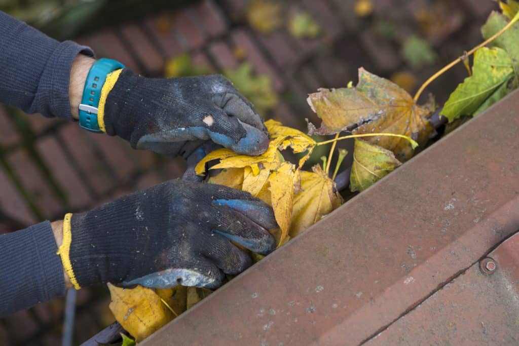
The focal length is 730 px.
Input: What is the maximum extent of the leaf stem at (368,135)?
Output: I'd put the leaf stem at (368,135) at 8.9 cm.
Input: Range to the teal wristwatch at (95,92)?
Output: Around 70.6 cm.
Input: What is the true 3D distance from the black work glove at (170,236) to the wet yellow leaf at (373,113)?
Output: Close to 22.0 cm.
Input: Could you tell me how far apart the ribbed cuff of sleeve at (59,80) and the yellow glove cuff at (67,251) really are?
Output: Close to 17.2 cm.
